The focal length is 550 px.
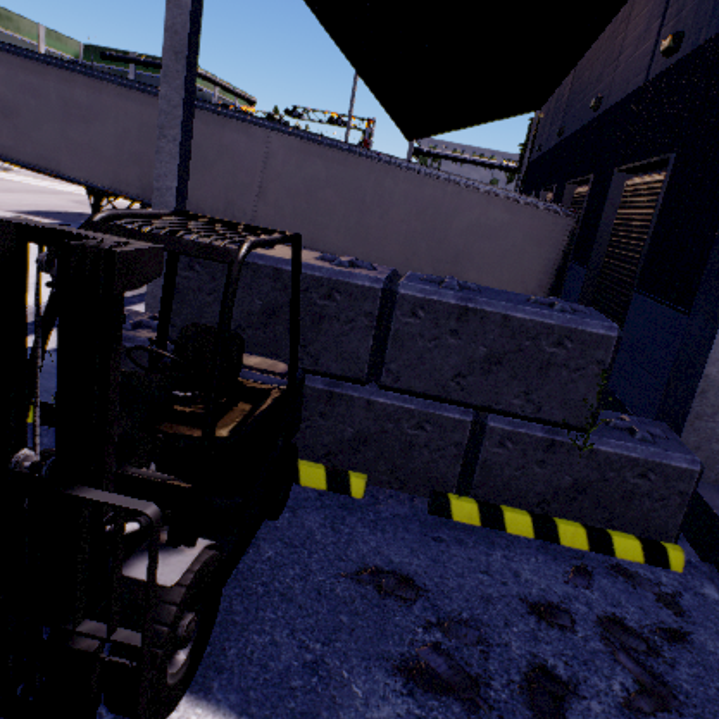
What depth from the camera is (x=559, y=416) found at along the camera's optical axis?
15.4ft

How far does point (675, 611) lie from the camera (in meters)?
4.03

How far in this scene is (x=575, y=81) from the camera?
17448 millimetres

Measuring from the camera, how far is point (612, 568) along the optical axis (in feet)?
14.5

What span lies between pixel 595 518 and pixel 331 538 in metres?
2.43

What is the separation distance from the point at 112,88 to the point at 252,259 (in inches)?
466

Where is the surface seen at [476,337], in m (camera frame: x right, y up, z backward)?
(1.02, 0.20, -4.66)

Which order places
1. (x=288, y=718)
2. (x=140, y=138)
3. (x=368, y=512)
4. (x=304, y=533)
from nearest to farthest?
(x=288, y=718), (x=304, y=533), (x=368, y=512), (x=140, y=138)

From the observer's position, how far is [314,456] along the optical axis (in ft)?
17.1

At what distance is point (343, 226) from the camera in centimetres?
1370

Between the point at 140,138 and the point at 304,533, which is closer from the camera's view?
the point at 304,533

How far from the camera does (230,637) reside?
127 inches

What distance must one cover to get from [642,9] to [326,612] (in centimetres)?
1298

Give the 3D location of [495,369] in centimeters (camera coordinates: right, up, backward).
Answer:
(119, -8, -470)

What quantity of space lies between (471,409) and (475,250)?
359 inches

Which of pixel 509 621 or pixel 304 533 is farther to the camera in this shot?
pixel 304 533

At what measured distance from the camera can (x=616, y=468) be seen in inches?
187

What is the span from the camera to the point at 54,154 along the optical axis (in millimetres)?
14543

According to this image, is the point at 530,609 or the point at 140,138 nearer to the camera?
the point at 530,609

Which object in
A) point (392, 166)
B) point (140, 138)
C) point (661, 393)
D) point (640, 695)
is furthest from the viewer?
point (140, 138)

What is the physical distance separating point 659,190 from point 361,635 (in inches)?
322

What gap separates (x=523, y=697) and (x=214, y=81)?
90.8m

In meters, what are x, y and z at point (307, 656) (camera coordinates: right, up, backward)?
(-0.28, -1.68, -3.18)
